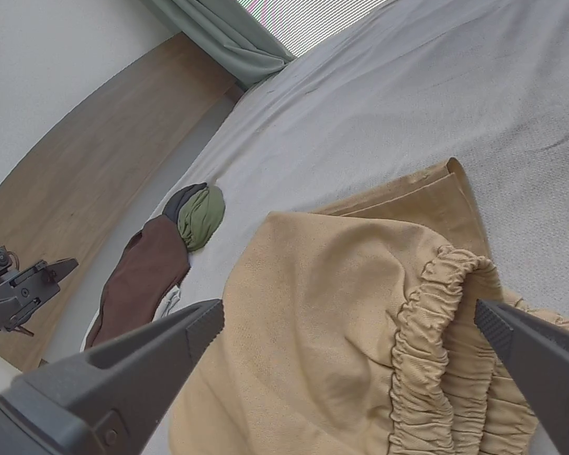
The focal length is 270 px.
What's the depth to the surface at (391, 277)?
Estimated at 13.7 centimetres.

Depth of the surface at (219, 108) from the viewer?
Roughly 124.2 centimetres from the viewpoint.

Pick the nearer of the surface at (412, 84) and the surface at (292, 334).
It's the surface at (292, 334).

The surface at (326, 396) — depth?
Depth: 13.0 centimetres.

